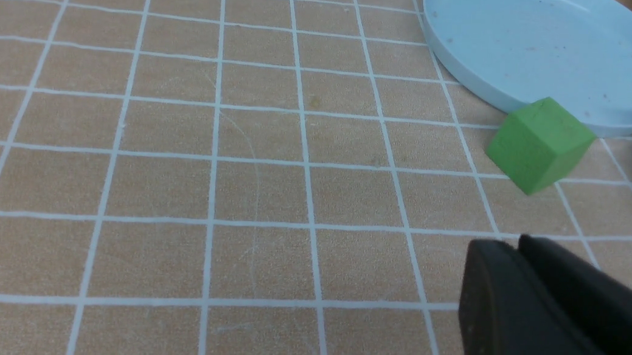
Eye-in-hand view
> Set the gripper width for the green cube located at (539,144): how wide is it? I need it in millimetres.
Just about 48 millimetres.
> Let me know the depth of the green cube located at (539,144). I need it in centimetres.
28.3 centimetres or so.
